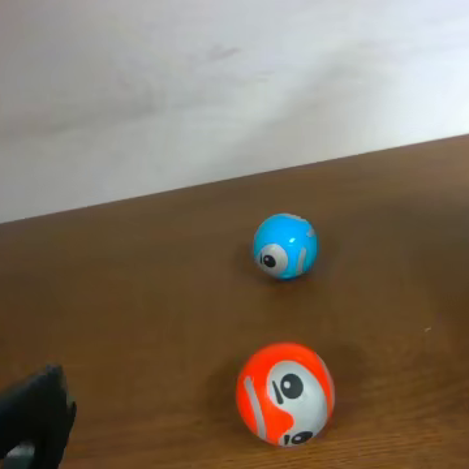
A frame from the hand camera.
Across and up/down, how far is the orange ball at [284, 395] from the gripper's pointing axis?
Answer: Right by 5 millimetres; down by 103 millimetres.
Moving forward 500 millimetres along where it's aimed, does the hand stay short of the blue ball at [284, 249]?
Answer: No.
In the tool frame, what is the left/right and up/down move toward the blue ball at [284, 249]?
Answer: Right by 7 millimetres; down by 100 millimetres.
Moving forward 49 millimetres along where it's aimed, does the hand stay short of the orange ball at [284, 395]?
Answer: Yes.
